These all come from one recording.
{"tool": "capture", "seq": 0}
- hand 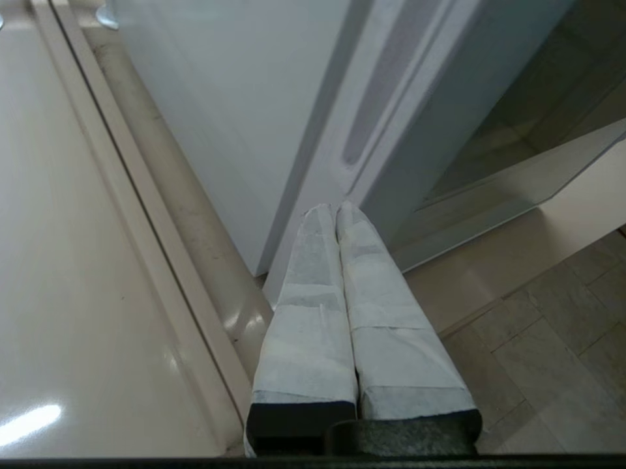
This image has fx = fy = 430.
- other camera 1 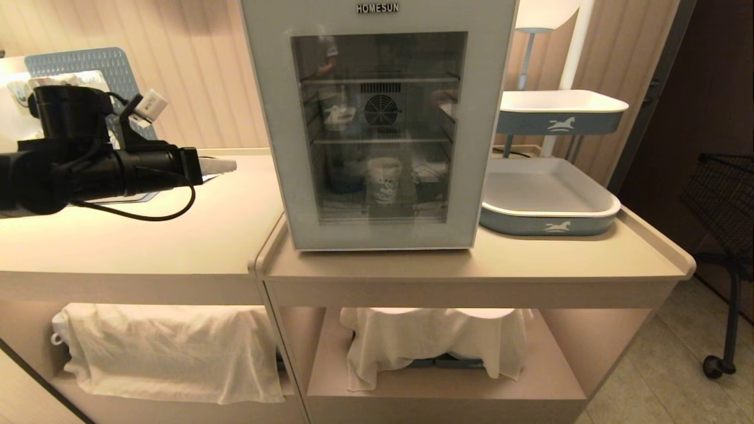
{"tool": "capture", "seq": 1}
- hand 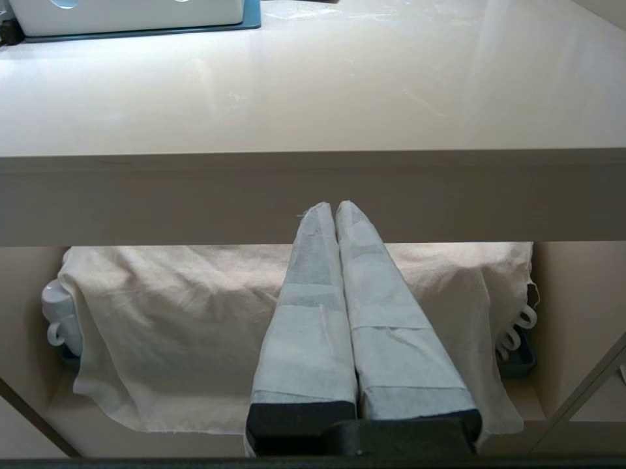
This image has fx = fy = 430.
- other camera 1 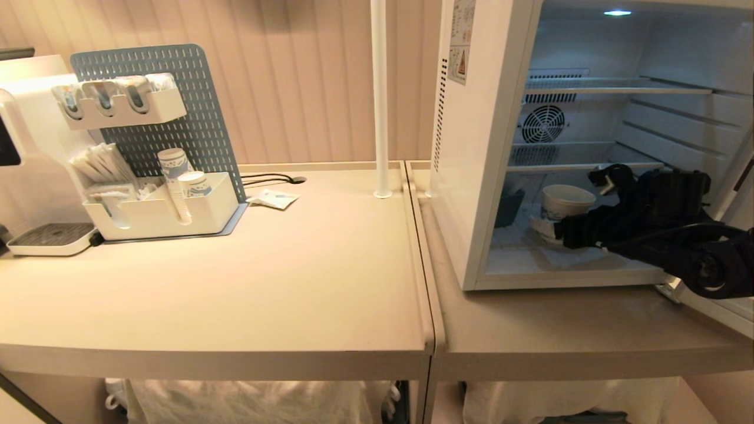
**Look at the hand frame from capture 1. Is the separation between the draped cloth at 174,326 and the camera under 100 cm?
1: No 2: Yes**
2

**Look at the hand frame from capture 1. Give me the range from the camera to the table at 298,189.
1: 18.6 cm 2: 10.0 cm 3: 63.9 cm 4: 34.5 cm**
4

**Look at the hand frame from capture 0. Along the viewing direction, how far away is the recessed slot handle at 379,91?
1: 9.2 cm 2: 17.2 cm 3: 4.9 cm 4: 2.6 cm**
2

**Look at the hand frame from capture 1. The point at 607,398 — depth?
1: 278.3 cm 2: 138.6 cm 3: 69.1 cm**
3

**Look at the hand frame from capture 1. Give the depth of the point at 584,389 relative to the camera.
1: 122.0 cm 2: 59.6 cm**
2

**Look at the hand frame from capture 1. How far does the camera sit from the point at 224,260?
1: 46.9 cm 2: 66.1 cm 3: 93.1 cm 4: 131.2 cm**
2

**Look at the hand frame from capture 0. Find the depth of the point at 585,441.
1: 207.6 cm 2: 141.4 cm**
2

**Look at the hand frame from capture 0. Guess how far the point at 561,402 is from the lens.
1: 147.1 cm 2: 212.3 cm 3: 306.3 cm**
1

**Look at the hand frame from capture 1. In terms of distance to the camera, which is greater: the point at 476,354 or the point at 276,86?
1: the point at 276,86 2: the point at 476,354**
2

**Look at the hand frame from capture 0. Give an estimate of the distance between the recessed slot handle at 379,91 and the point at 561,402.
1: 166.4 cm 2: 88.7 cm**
1

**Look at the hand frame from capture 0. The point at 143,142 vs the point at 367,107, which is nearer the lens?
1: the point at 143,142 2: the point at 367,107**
2

